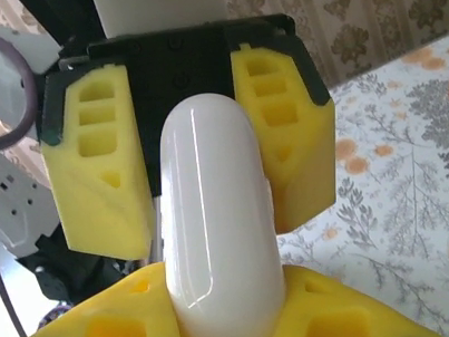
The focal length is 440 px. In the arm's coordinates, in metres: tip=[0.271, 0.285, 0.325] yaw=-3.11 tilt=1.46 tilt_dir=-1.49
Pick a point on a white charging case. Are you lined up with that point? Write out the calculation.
White charging case: pixel (216, 218)
Where the gripper would land if lowered straight down: (227, 294)
Error right in the picture ≈ 0.009 m (as if seen from straight overhead; perspective puts the point's pixel left of the landing spot)
Error up in the picture ≈ -0.004 m
Picture right, in the arm's axes = (cos(yaw), sin(yaw)) = (cos(-3.11), sin(-3.11)) = (-1.000, -0.032)
Picture up, in the arm's axes = (-sin(yaw), cos(yaw)) = (0.032, -1.000)
Move = error right × picture right + error up × picture up = 0.009 × (-1.000, -0.032) + (-0.004) × (0.032, -1.000) = (-0.009, 0.004) m
Target = tip + move = (0.271, 0.285) + (-0.009, 0.004) = (0.262, 0.289) m
Length of the move = √((-0.009)² + 0.004²) = 0.010 m
Lined up (within 0.02 m)? 0.010 < 0.02, so yes
